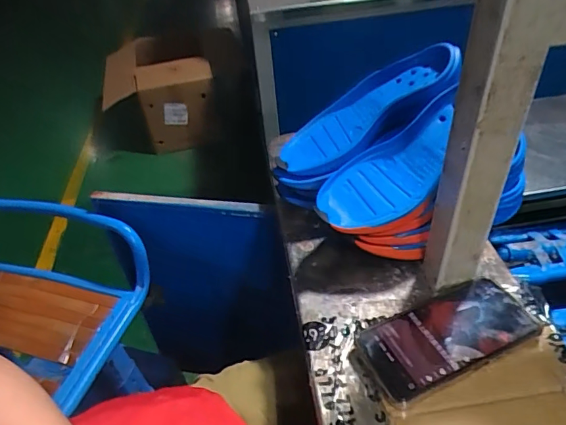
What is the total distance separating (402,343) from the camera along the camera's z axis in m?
0.414

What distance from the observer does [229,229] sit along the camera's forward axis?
29.82 inches

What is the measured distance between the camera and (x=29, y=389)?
12.86 inches

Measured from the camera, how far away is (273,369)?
0.558 m

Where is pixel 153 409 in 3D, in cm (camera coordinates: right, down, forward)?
(-14.1, 21.5, 48.5)

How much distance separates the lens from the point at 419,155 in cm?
47.8

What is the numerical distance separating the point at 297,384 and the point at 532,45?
431 millimetres

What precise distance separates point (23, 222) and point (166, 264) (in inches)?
50.75

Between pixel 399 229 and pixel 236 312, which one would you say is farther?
pixel 236 312

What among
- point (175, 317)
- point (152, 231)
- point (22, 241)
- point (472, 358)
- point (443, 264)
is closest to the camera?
point (472, 358)

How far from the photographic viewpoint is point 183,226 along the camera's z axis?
786mm

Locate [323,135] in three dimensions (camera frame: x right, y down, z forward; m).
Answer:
(0.052, -0.100, 0.575)

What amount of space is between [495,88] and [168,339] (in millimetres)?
858

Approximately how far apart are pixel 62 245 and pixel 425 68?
1.570 metres

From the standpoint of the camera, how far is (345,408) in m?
0.391

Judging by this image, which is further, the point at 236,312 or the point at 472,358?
the point at 236,312

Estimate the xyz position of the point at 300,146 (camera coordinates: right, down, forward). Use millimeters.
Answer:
(22, -87, 582)

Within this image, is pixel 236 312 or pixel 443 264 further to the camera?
pixel 236 312

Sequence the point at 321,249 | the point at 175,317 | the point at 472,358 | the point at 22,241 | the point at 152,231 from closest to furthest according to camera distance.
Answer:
1. the point at 472,358
2. the point at 321,249
3. the point at 152,231
4. the point at 175,317
5. the point at 22,241

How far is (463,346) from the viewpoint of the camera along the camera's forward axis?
16.01 inches

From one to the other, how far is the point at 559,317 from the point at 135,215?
2.174ft

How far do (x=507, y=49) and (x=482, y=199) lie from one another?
0.135 m

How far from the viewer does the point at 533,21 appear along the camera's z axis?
0.945 ft
